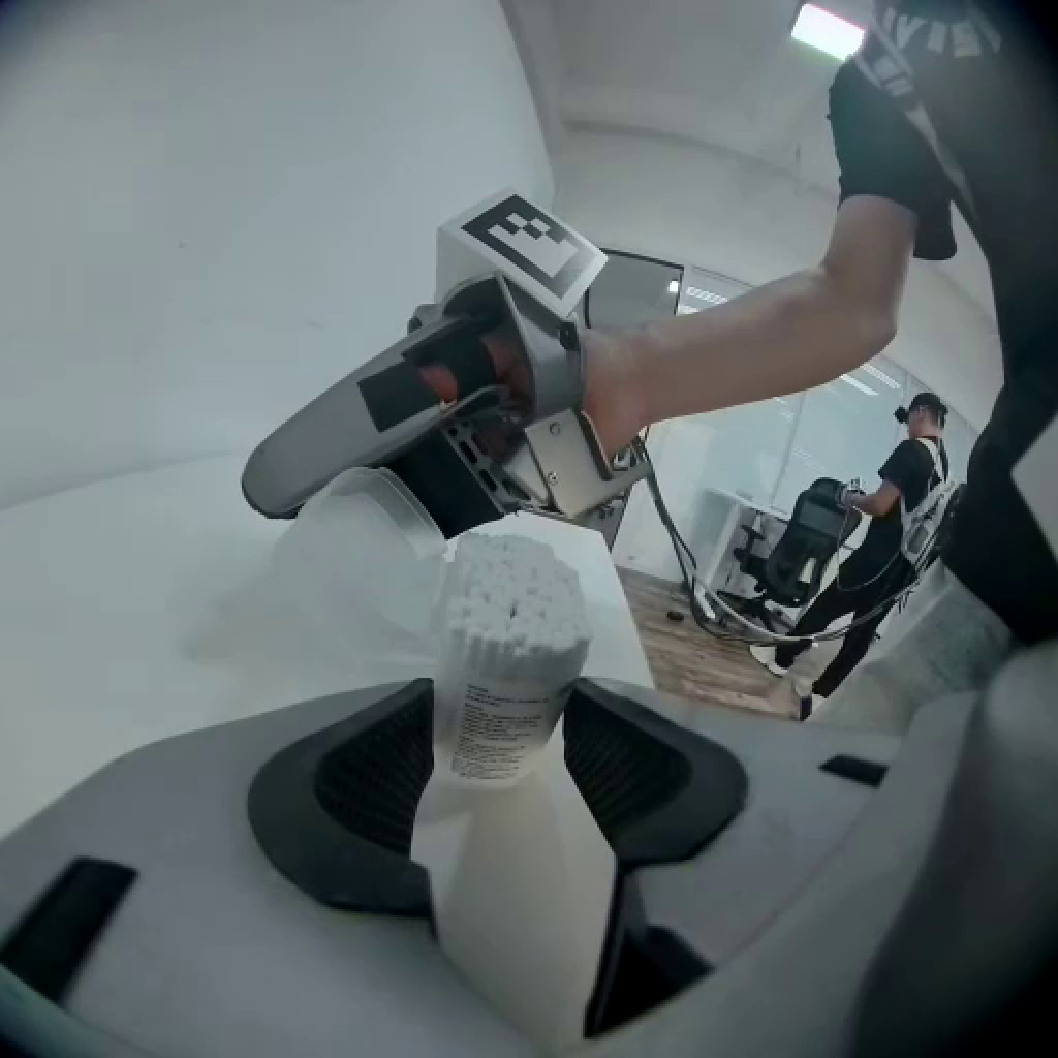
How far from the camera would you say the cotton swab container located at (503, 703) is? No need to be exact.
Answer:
8 cm
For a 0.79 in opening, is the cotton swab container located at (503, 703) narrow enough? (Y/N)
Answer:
N
